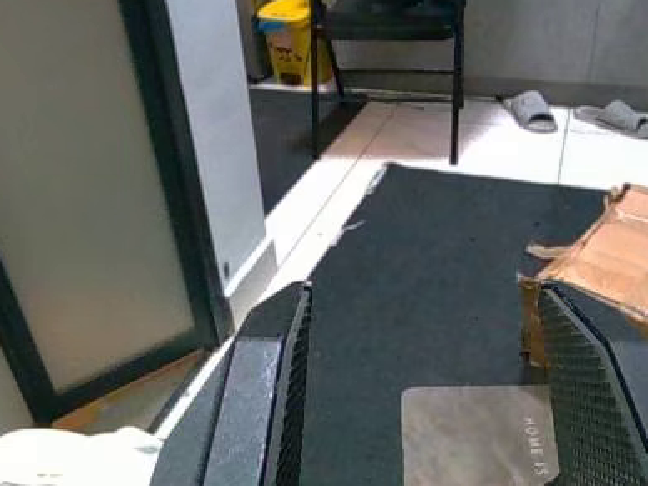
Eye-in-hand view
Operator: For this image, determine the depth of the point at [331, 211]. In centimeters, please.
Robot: About 150.5 cm.
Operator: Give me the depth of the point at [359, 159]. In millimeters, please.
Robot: About 1669 mm.
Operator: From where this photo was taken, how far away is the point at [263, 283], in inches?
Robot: About 51.1 in.
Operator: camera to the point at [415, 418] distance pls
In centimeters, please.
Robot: About 104.3 cm.
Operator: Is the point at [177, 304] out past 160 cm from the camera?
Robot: No.
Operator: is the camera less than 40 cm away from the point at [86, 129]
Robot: No.
